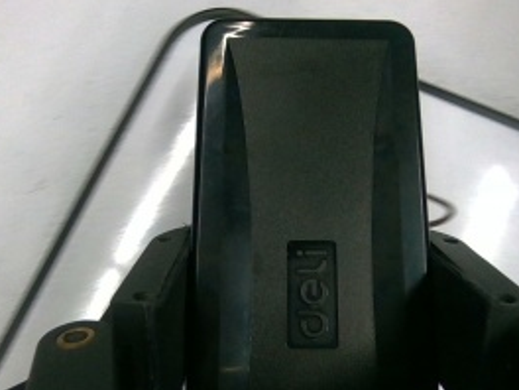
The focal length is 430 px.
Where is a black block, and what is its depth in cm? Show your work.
Position in the image: (305, 241)
Endpoints: (195, 244), (425, 244)
Size in pixels = 425 - 195 = 230 px
True size ≈ 4.2 cm
Depth = focal length * true size / size in pixels = 430 * 4.2 / 230 = 7.9 cm
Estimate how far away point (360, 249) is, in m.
0.08
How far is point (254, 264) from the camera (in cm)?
7.7
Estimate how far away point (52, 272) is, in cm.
11.8
